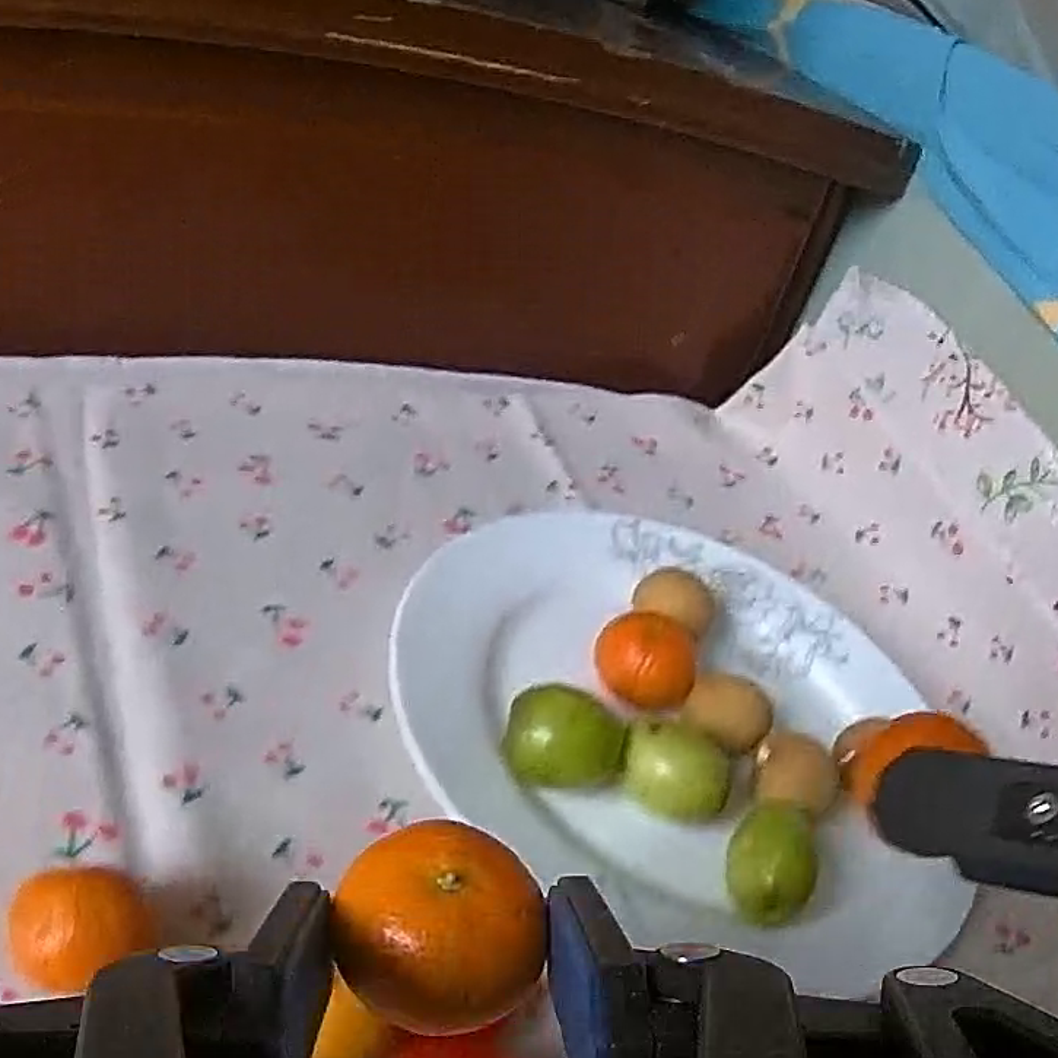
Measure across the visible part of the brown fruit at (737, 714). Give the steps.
Physical size ≈ 2.7 cm
Edge pixels: (695, 681), (765, 736)
Size in pixels = √((765 - 695)² + (736 - 681)²) = 89 px
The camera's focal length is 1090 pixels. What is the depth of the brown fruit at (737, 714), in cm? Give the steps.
Depth = focal length × physical size / size in pixels = 1090 × 2.7 / 89 = 33.1 cm
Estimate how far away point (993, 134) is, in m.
0.397
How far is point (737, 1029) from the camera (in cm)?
8.7
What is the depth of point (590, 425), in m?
0.469
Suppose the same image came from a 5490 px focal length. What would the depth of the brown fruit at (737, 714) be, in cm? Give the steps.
Depth = focal length × physical size / size in pixels = 5490 × 2.7 / 89 = 166.6 cm
